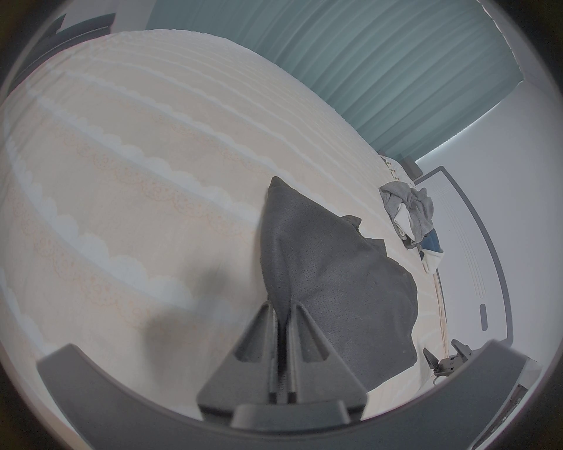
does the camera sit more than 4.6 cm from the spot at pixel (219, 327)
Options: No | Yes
Yes
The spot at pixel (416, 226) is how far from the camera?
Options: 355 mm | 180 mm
355 mm
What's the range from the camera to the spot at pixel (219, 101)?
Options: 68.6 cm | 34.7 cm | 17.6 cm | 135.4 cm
17.6 cm
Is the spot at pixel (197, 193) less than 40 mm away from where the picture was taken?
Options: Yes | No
No
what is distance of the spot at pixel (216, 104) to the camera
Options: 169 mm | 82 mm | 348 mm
169 mm
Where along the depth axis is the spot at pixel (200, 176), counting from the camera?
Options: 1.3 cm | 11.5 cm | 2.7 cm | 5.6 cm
11.5 cm
